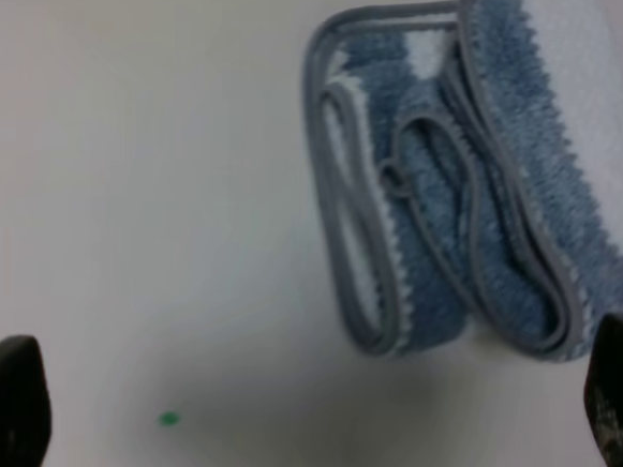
> Would the gripper have to move left or right to meet the towel seen at (470, 124)?
right
> Robot, how far forward along the gripper's pointing direction is the towel seen at (470, 124) from your fingertips (inches)? Just the number.
7.7
